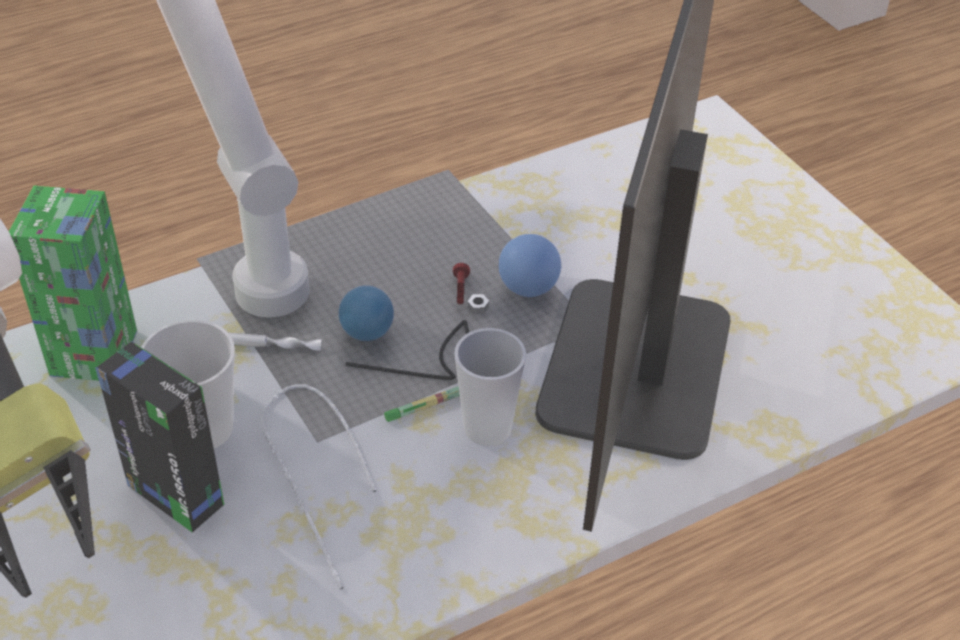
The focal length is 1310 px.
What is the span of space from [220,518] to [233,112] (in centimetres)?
37.0

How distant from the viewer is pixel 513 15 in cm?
310.0

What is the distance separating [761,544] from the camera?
203.5 centimetres

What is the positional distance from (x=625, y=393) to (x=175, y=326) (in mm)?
420

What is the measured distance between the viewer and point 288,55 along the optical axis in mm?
2963

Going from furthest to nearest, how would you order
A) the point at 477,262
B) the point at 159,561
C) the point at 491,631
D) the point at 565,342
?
the point at 491,631
the point at 477,262
the point at 565,342
the point at 159,561

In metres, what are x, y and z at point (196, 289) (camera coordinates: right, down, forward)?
(-0.303, -0.033, 1.406)

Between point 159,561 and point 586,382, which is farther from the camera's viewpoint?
point 586,382

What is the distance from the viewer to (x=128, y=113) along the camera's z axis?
9.172 ft

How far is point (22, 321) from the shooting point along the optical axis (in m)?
2.348

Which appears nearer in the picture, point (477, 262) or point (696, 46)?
point (696, 46)

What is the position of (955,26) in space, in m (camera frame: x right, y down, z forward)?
(1.123, -0.693, 3.103)

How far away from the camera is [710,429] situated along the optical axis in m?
1.269

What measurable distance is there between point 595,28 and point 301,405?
6.508 feet

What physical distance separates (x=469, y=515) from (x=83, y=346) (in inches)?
16.21

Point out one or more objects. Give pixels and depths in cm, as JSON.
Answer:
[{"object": "bolt", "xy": [461, 275], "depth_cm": 140.9}]

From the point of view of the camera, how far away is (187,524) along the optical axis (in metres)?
1.176

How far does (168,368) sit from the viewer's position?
3.621 ft
